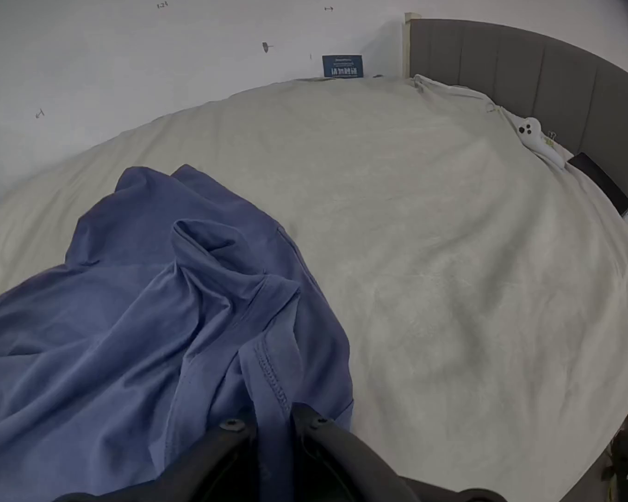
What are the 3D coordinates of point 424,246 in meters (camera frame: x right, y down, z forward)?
(0.093, -0.006, 0.213)

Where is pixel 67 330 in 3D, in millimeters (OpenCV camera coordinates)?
(-207, 59, 148)

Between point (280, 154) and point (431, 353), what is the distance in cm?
30.1

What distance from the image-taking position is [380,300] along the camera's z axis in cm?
17.5

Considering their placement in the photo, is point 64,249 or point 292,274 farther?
point 64,249

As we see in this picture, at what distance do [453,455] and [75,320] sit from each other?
0.291m

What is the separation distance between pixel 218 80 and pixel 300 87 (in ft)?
1.187

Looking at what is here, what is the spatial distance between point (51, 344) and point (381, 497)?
25.7 centimetres

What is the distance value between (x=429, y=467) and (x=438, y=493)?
2.91 inches

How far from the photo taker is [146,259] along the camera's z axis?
20.4 centimetres

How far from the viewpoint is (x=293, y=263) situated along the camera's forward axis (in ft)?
0.601

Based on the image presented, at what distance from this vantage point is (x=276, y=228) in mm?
214

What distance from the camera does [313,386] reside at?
121 mm

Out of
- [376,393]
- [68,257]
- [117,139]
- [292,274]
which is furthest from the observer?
[117,139]

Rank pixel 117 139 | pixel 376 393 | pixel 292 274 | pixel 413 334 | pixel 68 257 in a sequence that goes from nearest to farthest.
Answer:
pixel 376 393 → pixel 413 334 → pixel 292 274 → pixel 68 257 → pixel 117 139

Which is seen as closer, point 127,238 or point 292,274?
point 292,274

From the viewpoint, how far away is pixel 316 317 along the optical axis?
0.489 ft

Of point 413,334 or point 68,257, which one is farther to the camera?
point 68,257

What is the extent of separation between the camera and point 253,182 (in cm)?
29.4

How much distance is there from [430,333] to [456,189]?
0.657 feet

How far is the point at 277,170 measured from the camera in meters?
0.311

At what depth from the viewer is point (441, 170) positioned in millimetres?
309

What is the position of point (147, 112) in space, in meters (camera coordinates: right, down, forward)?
(-0.633, -0.592, 0.832)
